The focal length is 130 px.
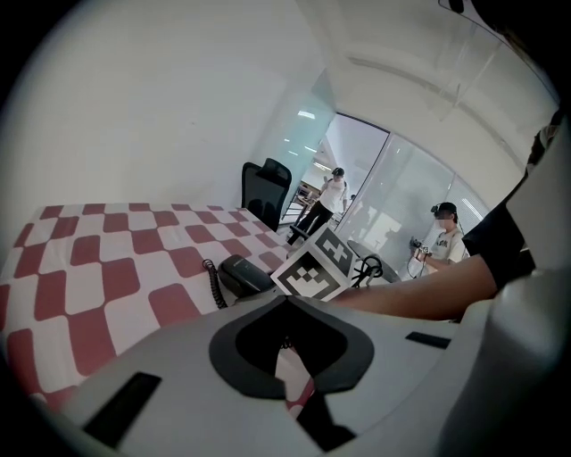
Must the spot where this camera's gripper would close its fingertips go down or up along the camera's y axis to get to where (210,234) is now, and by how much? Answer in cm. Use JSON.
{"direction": "up", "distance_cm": 4.1}

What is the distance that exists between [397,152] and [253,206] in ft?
6.74

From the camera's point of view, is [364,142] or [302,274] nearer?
[302,274]

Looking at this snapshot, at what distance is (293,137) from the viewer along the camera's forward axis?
1.41 meters

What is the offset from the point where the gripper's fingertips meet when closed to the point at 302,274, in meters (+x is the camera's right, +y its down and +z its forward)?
(0.011, -0.006, 0.029)

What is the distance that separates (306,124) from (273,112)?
60.4cm

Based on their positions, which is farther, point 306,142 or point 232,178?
point 306,142

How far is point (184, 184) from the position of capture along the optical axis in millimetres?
818

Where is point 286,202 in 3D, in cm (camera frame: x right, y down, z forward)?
(2.9, -45.6, 218.3)

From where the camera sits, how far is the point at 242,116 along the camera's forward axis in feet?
2.77

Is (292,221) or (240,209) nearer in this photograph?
(240,209)

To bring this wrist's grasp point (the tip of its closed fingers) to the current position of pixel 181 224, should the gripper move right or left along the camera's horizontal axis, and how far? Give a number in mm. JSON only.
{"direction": "left", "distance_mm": 301}

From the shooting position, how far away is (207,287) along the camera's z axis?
0.22 m

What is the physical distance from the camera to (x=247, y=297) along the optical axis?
0.687 feet

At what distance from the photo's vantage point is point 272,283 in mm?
241

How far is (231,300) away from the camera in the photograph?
225 mm

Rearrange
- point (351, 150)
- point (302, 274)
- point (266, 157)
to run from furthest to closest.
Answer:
point (351, 150) > point (266, 157) > point (302, 274)

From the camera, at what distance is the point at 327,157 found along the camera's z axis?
254.8 centimetres

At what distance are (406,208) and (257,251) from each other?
208.6 centimetres

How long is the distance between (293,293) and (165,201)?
3.554ft

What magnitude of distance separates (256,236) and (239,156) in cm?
93.9

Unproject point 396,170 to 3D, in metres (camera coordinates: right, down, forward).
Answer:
(1.535, -0.827, 1.459)

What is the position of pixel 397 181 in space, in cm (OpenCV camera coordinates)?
(154.3, -66.4, 148.3)

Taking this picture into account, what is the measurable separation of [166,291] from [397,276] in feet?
6.30

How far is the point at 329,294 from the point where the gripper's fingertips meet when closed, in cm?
4.7

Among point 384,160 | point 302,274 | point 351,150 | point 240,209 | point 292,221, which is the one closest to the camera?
point 302,274

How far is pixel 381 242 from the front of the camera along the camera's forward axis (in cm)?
170.0
